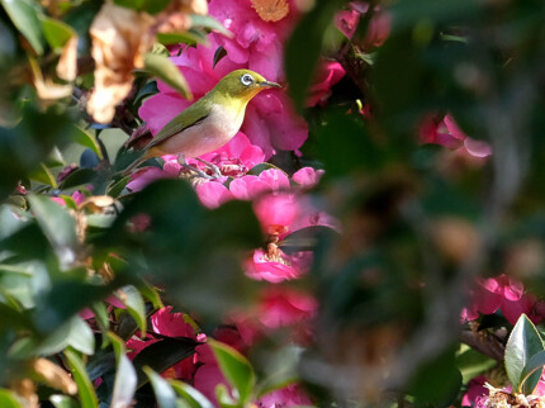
Side to side, the width of the pink camellia flower near (259, 114) is about 10 centimeters.
